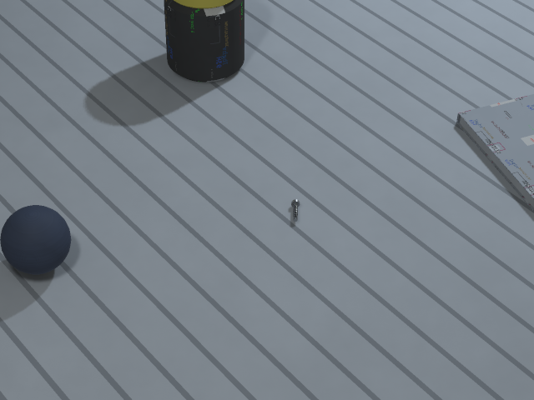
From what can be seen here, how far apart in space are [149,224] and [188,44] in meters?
0.215

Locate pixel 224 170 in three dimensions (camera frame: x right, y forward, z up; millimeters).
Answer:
(-39, 1029, 27)

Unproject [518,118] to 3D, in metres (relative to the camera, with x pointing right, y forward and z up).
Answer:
(0.241, 1.073, 0.078)

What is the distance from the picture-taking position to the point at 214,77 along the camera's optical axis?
112.1cm

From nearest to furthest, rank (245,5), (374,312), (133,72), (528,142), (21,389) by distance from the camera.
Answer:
(21,389)
(374,312)
(528,142)
(133,72)
(245,5)

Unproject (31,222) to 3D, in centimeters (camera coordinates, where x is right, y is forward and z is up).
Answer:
(-18.8, 89.1, -1.8)

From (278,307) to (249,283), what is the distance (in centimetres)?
3.5

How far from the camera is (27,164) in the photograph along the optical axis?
1.031m

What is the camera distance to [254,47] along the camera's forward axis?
117.8 cm

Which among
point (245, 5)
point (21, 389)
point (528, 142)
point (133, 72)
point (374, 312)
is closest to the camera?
point (21, 389)

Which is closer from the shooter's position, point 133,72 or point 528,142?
point 528,142

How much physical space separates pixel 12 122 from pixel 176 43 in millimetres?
177

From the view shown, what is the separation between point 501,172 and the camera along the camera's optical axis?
103.0cm

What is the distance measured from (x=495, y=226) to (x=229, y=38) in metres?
0.322

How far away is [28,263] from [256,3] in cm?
47.5

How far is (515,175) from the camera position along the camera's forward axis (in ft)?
3.313

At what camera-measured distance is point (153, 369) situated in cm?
85.3

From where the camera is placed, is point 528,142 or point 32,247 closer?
point 32,247

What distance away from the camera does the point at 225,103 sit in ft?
3.624

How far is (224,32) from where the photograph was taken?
3.580 feet

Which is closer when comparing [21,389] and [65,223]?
[21,389]

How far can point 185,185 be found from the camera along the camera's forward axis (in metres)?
1.012

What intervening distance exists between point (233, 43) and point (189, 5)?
0.209 feet
